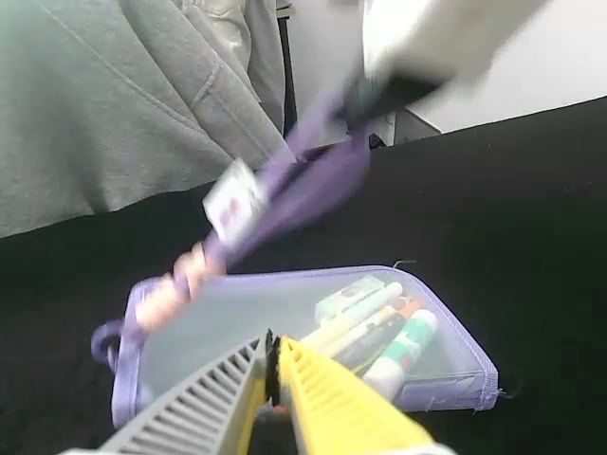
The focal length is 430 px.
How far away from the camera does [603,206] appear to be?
36.1 cm

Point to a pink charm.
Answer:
(228, 205)

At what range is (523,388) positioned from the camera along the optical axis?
258 millimetres
